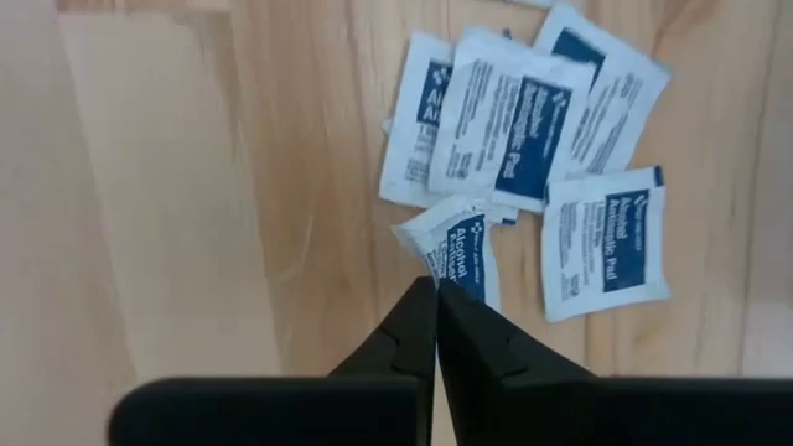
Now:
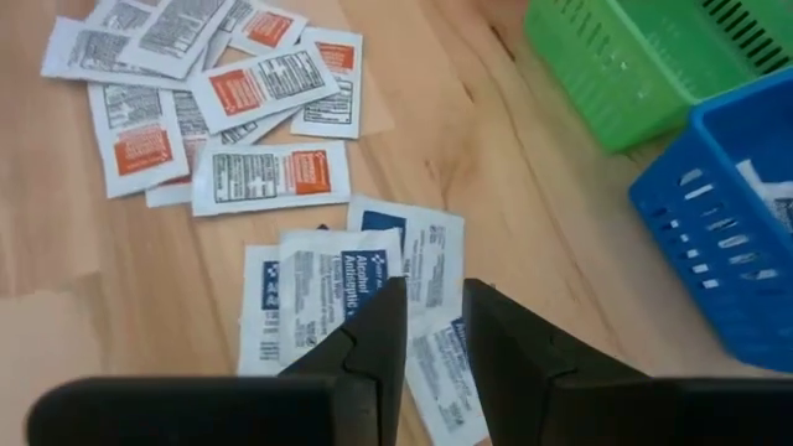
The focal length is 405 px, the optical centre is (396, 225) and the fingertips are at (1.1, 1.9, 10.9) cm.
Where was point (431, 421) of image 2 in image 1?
[549, 283]
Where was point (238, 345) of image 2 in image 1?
[382, 157]
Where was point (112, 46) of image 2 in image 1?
out of view
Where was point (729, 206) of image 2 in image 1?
out of view
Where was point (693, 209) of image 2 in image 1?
out of view
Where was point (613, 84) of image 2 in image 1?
out of view
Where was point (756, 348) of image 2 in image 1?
out of view
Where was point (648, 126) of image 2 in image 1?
out of view
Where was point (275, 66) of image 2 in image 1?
out of view
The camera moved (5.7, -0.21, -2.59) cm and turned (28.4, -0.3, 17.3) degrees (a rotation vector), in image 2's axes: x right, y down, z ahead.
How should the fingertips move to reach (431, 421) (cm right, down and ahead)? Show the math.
In image 1: (549, 283)
Lens distortion: small
Corrected for the turn = (549, 283) rotated by (-28.4, 0.3, -17.3) degrees = (627, 456)
Parallax in x = 627 - 431 = 196 px
Pixels from centre = 627 - 396 = 231 px
Depth = (focal length * move right - pixels from centre * move ahead) / parallax = (405 * 5.7 - 231 * (-2.59)) / 196 = (2308.5 - (-598.29)) / 196 = 2906.79 / 196 = 14.8 cm
Right of the camera = (x - centre x) * depth / focal length = (431 - 396) * 14.8 / 405 = 1.3 cm
Down from the camera = (y - centre y) * depth / focal length = (421 - 225) * 14.8 / 405 = 7.2 cm
From the fingertips = (right, down, depth) - fingertips = (1.3, 7.2, 14.8) - (1.1, 1.9, 10.9) = (0.2, 5.3, 3.9) cm
Between the fingers? no
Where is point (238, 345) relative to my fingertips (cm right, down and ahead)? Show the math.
In image 1: (382, 157)
Lens distortion: small
Corrected for the turn = (382, 157) rotated by (-28.4, 0.3, -17.3) degrees = (395, 368)
Parallax in x = 395 - 238 = 157 px
Pixels from centre = 395 - 396 = -1 px
Depth = (focal length * move right - pixels from centre * move ahead) / parallax = (405 * 5.7 - (-1) * (-2.59)) / 157 = (2308.5 - 2.59) / 157 = 2305.91 / 157 = 14.7 cm
Right of the camera = (x - centre x) * depth / focal length = (238 - 396) * 14.7 / 405 = -5.7 cm
Down from the camera = (y - centre y) * depth / focal length = (345 - 225) * 14.7 / 405 = 4.4 cm
From the fingertips = (right, down, depth) - fingertips = (-5.7, 4.4, 14.7) - (1.1, 1.9, 10.9) = (-6.8, 2.5, 3.8) cm
Between the fingers? no
